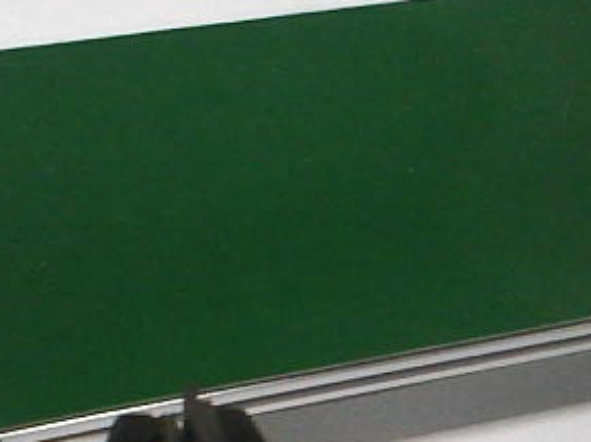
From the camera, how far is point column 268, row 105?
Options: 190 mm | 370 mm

370 mm

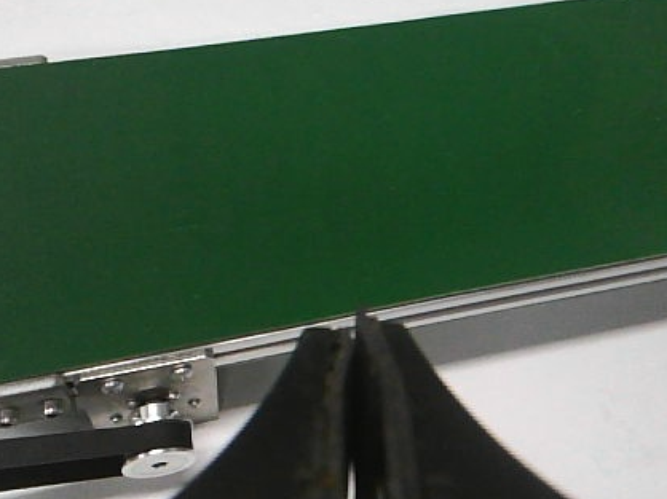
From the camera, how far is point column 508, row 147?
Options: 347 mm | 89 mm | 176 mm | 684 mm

347 mm

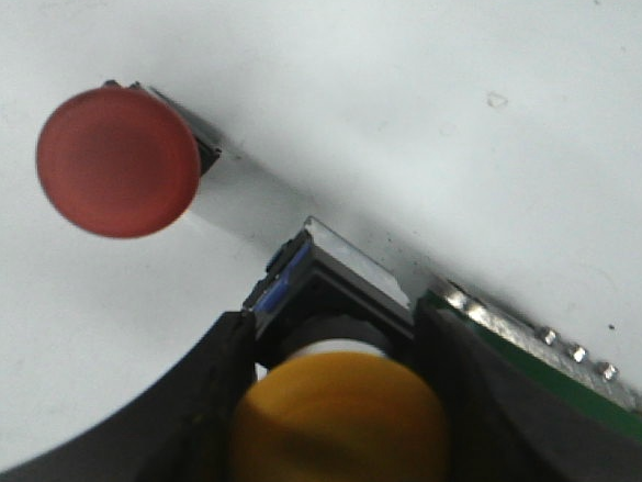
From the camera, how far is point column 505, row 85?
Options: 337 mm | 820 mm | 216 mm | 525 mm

216 mm

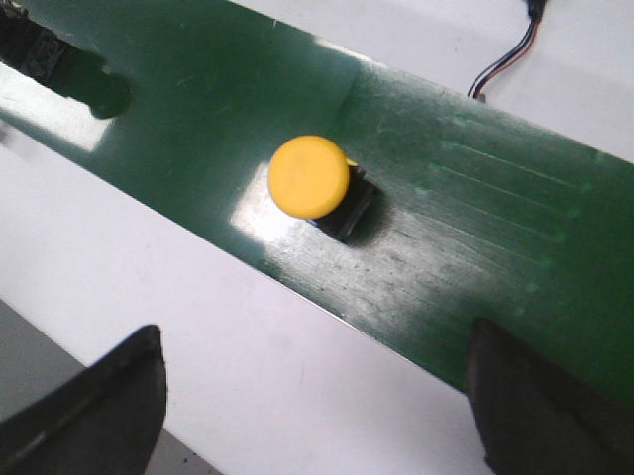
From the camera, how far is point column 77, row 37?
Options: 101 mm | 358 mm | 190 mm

358 mm

